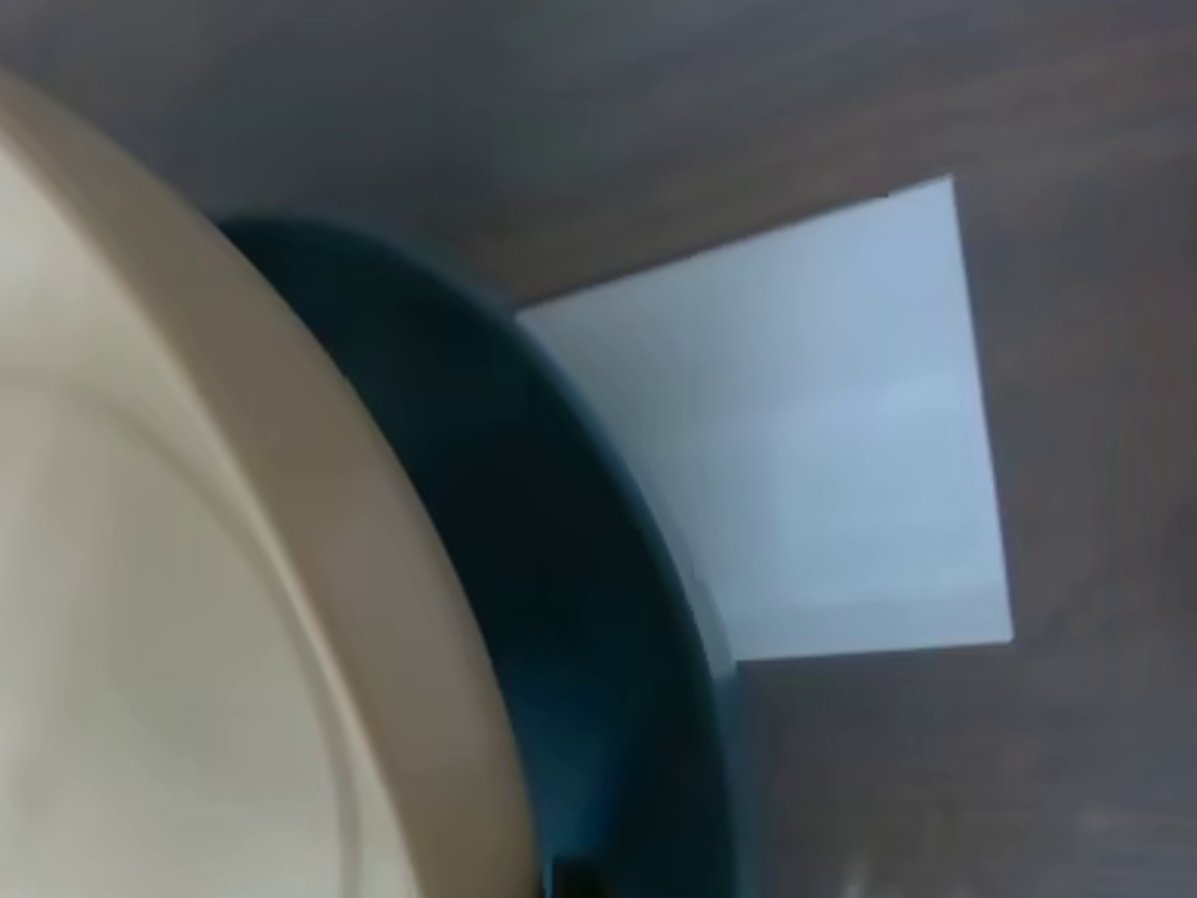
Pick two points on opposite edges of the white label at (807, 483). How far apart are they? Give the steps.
True size ≈ 7.4 cm
Edges: (734, 245), (860, 652)
Apparent size = √((860 - 734)² + (652 - 245)²) = 426 px
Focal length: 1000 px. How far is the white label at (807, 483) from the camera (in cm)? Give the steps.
Depth = focal length × true size / apparent size = 1000 × 7.4 / 426 = 17.4 cm
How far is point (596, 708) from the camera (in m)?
0.176
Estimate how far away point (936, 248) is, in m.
0.159
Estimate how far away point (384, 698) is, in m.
0.072
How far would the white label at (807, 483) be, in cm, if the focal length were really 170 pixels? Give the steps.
Depth = focal length × true size / apparent size = 170 × 7.4 / 426 = 3.0 cm
